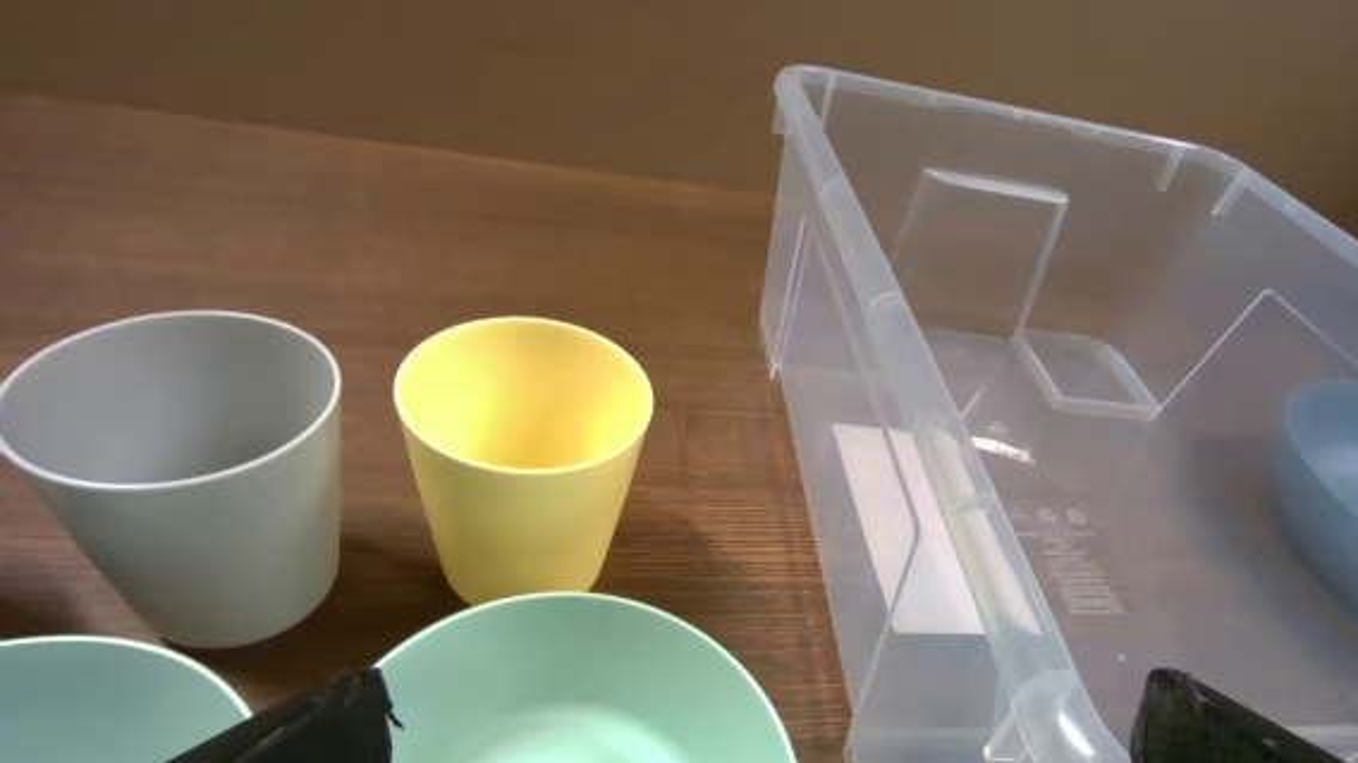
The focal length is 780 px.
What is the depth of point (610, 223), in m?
0.52
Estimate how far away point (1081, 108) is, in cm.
59.6
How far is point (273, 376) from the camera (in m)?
0.24
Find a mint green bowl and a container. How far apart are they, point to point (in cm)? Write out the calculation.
Mint green bowl: at (591, 749), depth ≈ 24.1 cm
Container: at (1060, 309), depth ≈ 49.5 cm
Difference in the image plane ≈ 30.0 cm
Depth difference = 49.5 − 24.1 = 25.4 cm
Distance = √(difference in the image plane² + depth difference²) = √(30.0² + 25.4²) = 39.3 cm
